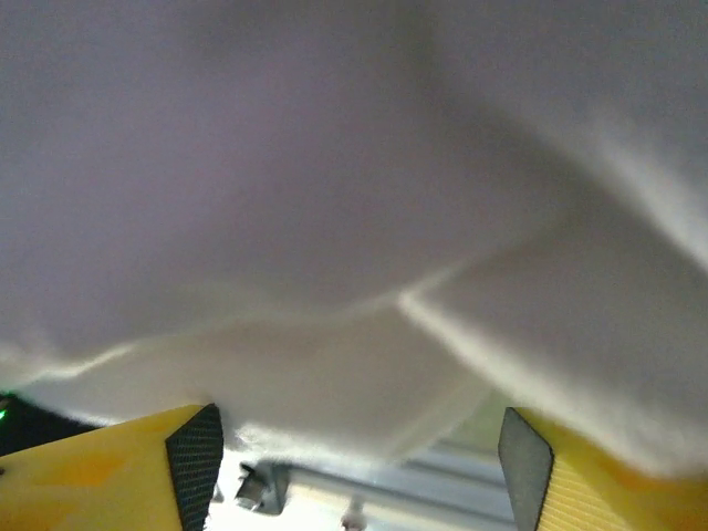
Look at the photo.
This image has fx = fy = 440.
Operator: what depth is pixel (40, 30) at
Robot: 7 cm.
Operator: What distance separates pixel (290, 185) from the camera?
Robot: 8 cm.
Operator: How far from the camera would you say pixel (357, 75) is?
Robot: 6 cm.
